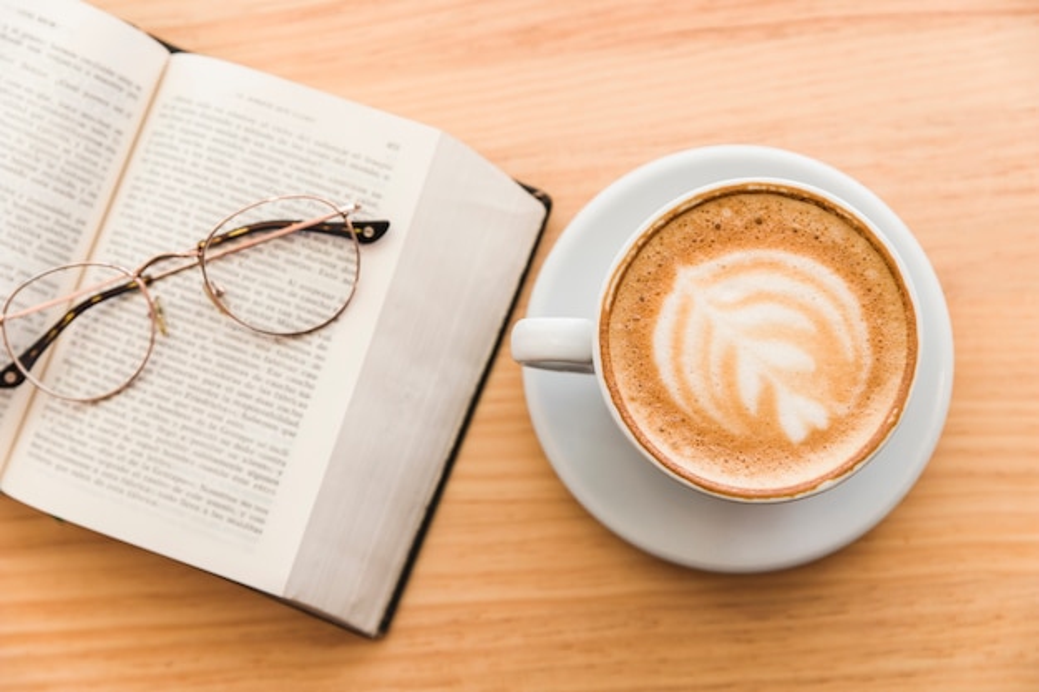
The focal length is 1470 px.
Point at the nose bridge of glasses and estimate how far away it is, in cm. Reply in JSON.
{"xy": [168, 268], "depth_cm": 50.2}
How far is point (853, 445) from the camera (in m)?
0.438
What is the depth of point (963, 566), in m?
0.506
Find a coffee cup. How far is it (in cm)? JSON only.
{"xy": [747, 341], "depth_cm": 44.1}
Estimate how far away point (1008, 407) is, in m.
0.506
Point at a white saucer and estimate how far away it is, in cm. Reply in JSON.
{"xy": [646, 485], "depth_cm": 48.2}
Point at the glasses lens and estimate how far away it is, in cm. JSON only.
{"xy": [282, 264], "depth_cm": 50.1}
